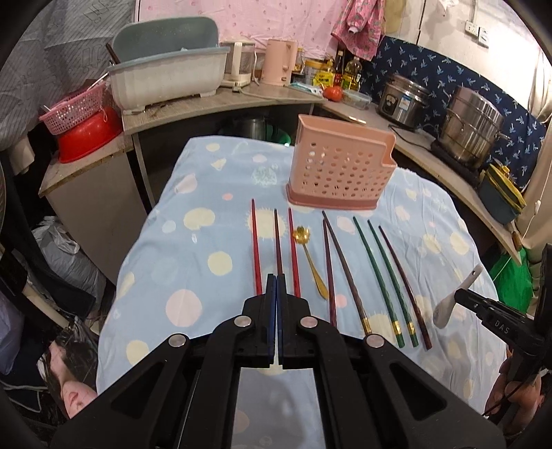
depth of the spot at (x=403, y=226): 37.7 cm
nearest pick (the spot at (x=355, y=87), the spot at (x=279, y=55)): The spot at (x=279, y=55)
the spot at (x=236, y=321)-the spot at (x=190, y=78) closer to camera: The spot at (x=236, y=321)
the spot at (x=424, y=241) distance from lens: 35.2 cm
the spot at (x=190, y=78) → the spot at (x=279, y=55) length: 47.8 cm
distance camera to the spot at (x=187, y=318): 21.3 cm
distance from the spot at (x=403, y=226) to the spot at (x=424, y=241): 5.7 cm
